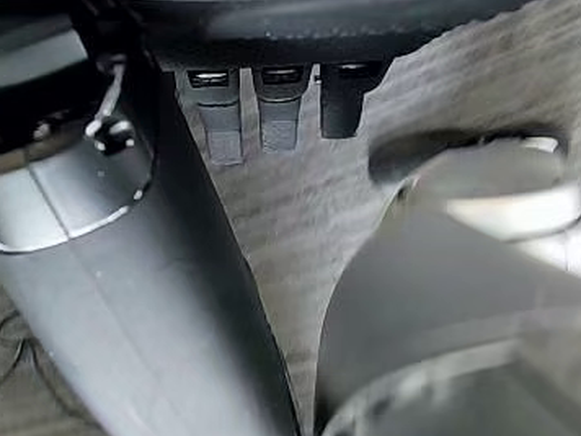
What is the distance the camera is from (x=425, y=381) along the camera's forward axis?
13.9 centimetres

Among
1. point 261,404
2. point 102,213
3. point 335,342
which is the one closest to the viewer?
point 102,213

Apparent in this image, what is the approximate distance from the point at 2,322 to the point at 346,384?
85.1 cm

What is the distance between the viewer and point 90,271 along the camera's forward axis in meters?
0.070

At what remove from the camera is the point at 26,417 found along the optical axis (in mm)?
841

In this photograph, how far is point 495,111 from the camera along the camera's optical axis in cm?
58.5

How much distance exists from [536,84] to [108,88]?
23.62 inches

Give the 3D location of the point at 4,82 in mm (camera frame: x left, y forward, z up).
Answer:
(37, 58, 18)

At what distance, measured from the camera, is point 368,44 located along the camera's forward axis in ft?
0.233

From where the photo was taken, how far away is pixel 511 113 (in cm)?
58.3

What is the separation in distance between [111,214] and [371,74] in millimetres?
61

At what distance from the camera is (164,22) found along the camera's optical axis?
62mm

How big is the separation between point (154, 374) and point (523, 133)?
582 millimetres

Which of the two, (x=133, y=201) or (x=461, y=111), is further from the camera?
(x=461, y=111)

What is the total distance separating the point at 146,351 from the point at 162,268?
1.7cm

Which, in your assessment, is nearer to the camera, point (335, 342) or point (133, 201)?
point (133, 201)

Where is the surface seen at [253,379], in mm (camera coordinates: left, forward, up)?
(8, 99, -32)

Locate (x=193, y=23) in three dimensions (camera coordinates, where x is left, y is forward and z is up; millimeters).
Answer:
(13, 63, 26)

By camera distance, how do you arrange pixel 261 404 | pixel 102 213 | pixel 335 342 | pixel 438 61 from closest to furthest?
pixel 102 213 → pixel 261 404 → pixel 335 342 → pixel 438 61

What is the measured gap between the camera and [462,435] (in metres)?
0.122

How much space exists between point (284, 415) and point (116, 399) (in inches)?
1.58

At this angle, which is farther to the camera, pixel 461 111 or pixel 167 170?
pixel 461 111

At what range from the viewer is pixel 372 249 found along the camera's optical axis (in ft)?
0.754
